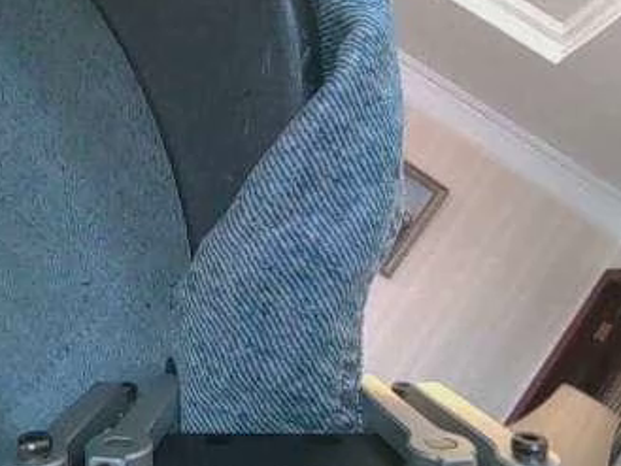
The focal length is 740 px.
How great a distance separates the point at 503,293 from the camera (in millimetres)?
4346

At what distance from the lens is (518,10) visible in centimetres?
334.2

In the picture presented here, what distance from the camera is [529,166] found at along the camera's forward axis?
438.3cm

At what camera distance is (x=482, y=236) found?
171.01 inches

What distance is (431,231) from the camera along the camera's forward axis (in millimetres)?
4318

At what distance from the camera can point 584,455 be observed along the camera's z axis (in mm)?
2842

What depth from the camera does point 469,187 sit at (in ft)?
14.253

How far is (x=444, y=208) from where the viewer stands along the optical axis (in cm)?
432.8

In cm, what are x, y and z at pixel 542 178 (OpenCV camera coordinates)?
(131.5, -32.1, 438.9)

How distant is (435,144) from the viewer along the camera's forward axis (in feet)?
14.218
